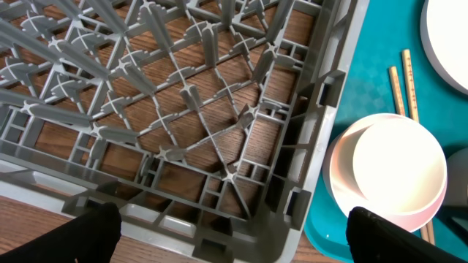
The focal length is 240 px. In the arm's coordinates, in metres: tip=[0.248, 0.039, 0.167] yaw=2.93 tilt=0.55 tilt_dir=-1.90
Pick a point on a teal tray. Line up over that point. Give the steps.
Teal tray: at (389, 36)
Going straight down, the gripper lands at: (222, 177)
Offset right in the image ≈ 0.204 m
Offset up in the image ≈ 0.171 m
Image right, in the arm's axes = (cos(yaw), sin(yaw)) = (cos(2.93), sin(2.93)) = (-0.978, 0.210)
Image up, in the arm's axes = (-sin(yaw), cos(yaw)) = (-0.210, -0.978)
Move = offset right · image right + offset up · image up = 0.204 · (-0.978, 0.210) + 0.171 · (-0.210, -0.978) = (-0.235, -0.124) m
New position = tip + move = (0.248, 0.039) + (-0.235, -0.124) = (0.013, -0.085) m
Distance to move = √((-0.235)² + (-0.124)²) = 0.266 m
Lined up before the move (within 0.02 m)? 0.266 ≥ 0.02, so no
